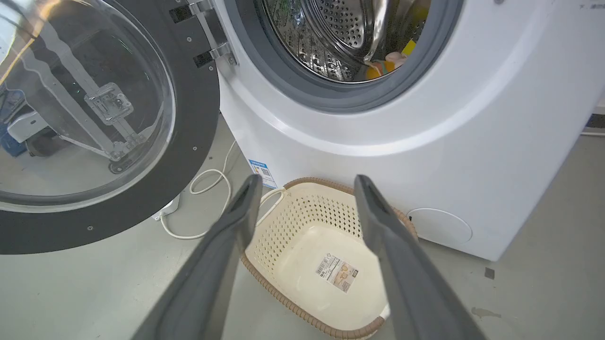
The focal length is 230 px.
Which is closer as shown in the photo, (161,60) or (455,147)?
(455,147)

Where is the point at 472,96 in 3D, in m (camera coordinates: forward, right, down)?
(0.272, 0.207, -0.086)

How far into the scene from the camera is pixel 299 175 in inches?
22.59

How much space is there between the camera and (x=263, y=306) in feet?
1.64

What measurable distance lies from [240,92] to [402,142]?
33.4cm

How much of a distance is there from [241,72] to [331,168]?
0.869ft

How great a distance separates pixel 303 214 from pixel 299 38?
48.3cm

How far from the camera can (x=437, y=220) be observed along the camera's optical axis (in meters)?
0.42

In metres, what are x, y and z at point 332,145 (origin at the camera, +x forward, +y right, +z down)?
(0.452, 0.062, -0.045)

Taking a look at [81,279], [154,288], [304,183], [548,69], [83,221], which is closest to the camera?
[548,69]

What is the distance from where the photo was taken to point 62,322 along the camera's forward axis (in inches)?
23.08

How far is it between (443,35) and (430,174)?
19.7 centimetres

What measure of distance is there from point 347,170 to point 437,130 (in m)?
0.18

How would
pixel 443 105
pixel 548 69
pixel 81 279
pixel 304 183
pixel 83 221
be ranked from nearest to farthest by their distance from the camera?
pixel 548 69 → pixel 443 105 → pixel 83 221 → pixel 304 183 → pixel 81 279

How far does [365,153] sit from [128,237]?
0.83 metres

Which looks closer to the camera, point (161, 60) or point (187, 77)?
point (161, 60)

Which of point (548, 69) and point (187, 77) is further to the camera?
point (187, 77)

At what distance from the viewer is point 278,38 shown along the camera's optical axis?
1.442 ft

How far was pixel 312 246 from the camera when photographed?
566mm

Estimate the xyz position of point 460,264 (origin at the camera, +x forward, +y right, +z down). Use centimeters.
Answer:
(45.9, 32.4, 19.6)

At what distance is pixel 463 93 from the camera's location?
277 millimetres

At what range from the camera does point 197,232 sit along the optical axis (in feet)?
2.31

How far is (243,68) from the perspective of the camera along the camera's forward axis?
45.0 centimetres
